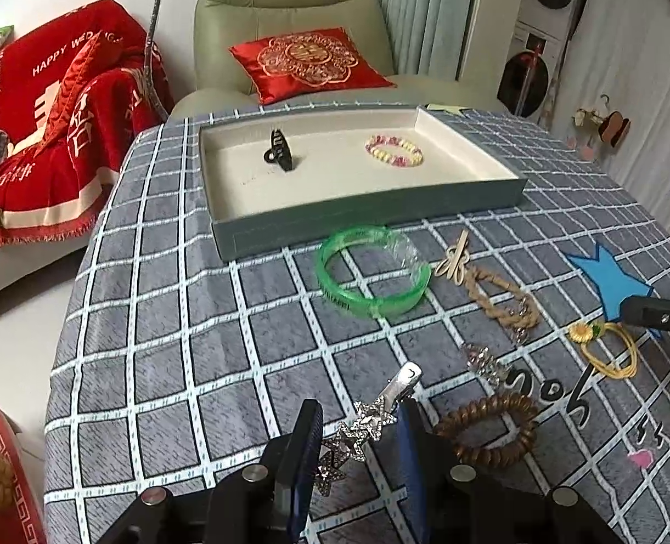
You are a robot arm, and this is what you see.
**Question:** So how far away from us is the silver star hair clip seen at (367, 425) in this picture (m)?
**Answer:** Maybe 0.124 m.

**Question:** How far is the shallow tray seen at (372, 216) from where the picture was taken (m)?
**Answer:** Roughly 0.258 m from the viewpoint.

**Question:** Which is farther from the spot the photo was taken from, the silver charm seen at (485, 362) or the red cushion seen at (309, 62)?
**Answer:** The red cushion, it's more distant.

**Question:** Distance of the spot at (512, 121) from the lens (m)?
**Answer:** 0.588 m or so.

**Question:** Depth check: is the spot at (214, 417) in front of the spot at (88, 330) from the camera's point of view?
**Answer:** Yep.

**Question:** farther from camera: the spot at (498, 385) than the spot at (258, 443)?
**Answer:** Yep.

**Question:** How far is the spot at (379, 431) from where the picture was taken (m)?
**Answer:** I'd estimate 0.122 m.

